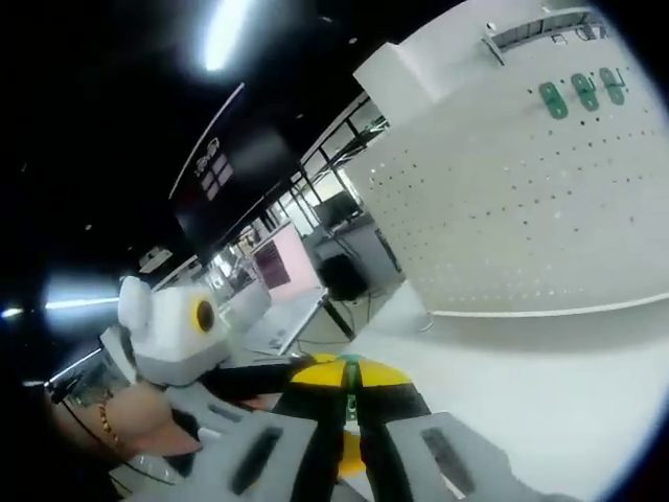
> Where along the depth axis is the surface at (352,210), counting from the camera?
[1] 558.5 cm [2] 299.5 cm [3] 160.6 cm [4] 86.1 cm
2
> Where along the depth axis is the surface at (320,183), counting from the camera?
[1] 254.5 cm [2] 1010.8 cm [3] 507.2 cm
3
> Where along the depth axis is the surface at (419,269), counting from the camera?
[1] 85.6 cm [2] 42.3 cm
2
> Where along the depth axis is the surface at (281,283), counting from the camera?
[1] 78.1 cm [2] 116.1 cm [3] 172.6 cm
1
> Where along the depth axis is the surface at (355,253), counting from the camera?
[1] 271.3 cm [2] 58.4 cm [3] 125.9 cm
1
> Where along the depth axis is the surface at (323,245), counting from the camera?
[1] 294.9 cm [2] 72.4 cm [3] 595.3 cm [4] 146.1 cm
1
